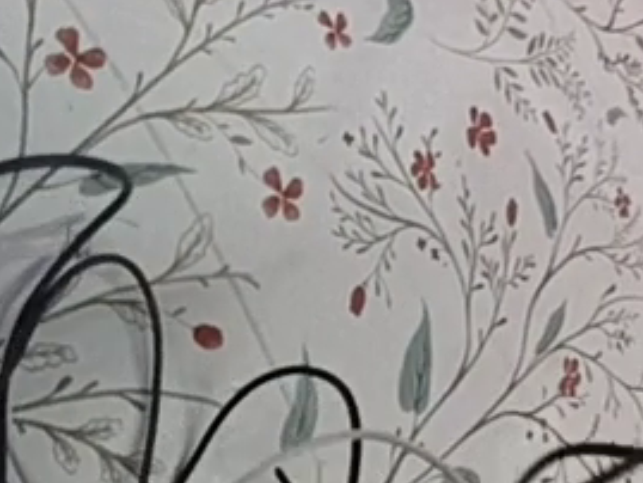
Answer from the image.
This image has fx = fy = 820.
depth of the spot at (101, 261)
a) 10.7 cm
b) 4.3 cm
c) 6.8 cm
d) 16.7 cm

d) 16.7 cm

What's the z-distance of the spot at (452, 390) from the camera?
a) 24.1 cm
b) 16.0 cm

a) 24.1 cm

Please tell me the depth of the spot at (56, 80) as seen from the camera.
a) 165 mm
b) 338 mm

a) 165 mm

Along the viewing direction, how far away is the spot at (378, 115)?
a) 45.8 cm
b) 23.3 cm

b) 23.3 cm

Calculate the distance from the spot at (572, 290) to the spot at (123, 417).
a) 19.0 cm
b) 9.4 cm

a) 19.0 cm

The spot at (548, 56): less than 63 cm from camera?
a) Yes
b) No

a) Yes

